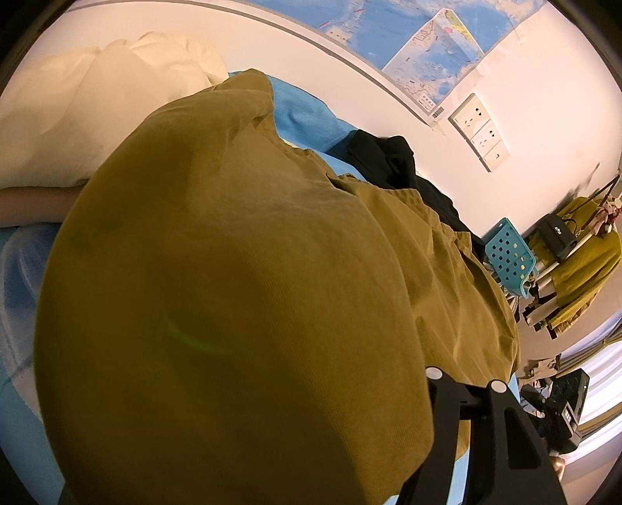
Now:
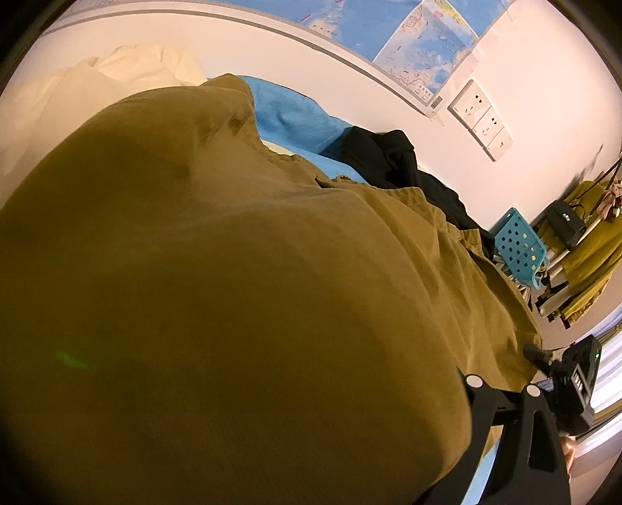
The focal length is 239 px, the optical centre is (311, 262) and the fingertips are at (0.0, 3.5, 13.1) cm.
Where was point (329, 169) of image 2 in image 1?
[336, 167]
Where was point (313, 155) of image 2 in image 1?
[321, 153]
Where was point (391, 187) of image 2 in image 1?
[391, 188]
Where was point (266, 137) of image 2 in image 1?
[278, 134]
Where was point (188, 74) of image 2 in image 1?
[213, 67]
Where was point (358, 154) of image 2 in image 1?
[362, 156]
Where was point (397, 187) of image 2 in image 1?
[396, 188]
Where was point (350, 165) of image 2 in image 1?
[355, 166]
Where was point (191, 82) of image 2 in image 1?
[216, 75]
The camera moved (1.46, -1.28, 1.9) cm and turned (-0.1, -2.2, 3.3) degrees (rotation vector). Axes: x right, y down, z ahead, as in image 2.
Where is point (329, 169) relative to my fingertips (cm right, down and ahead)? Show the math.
Same point in image 1: (336, 167)
Lens distortion: too large to triangulate
Depth: about 27.1 cm
Right of the camera: about 2.1 cm
Down from the camera: about -11.2 cm
Offset = (right, down, depth) - fingertips = (2.1, -11.2, 27.1) - (0.0, 3.5, 13.1) = (2.1, -14.7, 14.0) cm
Would the fingertips close on that exact spot? no
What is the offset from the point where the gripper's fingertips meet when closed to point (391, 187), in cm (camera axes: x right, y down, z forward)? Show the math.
Same point in image 1: (391, 188)
Lens distortion: small
With the camera's turn undone = (391, 188) rotated by (0.1, 2.2, -3.3) degrees = (397, 182)
Disparity in x = 397 - 391 = 6 px, too small to triangulate
Depth: about 30.5 cm
Right of the camera: about 11.0 cm
Down from the camera: about -10.3 cm
Offset = (right, down, depth) - fingertips = (11.0, -10.3, 30.5) - (0.0, 3.5, 13.1) = (11.0, -13.8, 17.4) cm
Would the fingertips close on that exact spot? no
